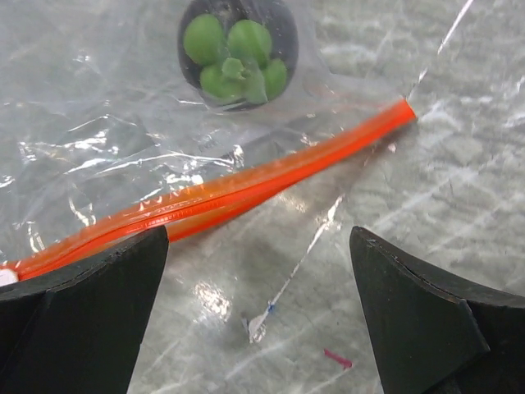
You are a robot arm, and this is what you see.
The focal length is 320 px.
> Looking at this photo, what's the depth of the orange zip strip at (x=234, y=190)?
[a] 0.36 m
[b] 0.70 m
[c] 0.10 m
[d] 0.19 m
[d] 0.19 m
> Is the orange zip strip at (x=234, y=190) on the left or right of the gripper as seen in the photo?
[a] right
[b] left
[b] left
